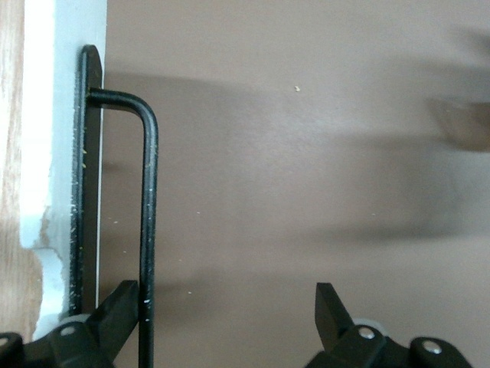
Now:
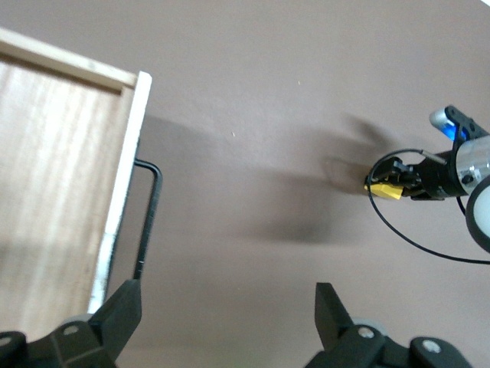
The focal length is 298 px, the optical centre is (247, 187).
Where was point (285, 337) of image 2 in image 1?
out of view
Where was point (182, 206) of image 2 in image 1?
[236, 205]
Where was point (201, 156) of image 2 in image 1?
[253, 125]
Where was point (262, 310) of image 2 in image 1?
hidden
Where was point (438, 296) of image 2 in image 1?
out of view
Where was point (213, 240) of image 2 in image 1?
[290, 250]
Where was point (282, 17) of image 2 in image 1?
out of view
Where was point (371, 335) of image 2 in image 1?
on the gripper
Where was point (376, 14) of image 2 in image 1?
out of view
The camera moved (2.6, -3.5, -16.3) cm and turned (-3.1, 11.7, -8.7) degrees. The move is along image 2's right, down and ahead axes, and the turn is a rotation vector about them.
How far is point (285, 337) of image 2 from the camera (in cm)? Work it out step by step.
Match in image 1: out of view, so can't triangulate
Estimated depth ≈ 56.7 cm
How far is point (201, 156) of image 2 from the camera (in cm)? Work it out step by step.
Match in image 1: (253, 125)
Lens distortion: small
Corrected for the turn = (253, 125) rotated by (3.1, -11.7, 8.7) degrees = (202, 104)
Disparity in y = 104 - 156 = -52 px
Pixels from centre = 104 - 187 = -83 px
Depth = (focal length × move down - pixels from centre × move ahead) / disparity = (298 × (-3.5) - (-83) × (-16.3)) / (-52) = (-1043 - 1352.9) / (-52) = -2395.9 / (-52) = 46.1 cm
